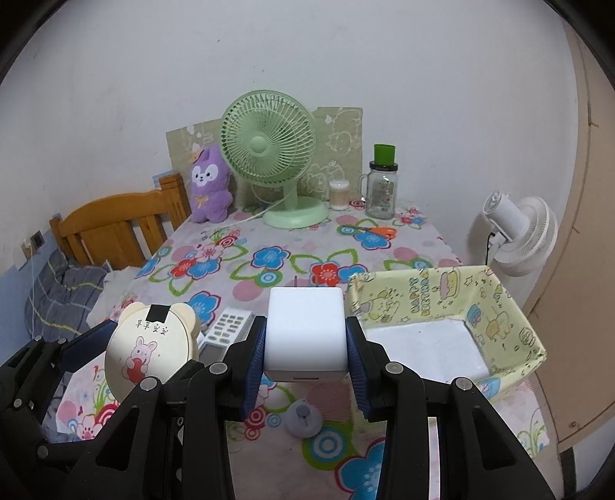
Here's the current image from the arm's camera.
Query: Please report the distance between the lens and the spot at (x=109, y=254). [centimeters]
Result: 80 centimeters
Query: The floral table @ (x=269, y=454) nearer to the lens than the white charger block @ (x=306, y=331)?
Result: no
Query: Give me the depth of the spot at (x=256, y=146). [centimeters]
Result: 41 centimeters
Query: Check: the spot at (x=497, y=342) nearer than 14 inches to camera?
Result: yes
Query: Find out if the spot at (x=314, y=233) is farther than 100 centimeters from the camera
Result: no
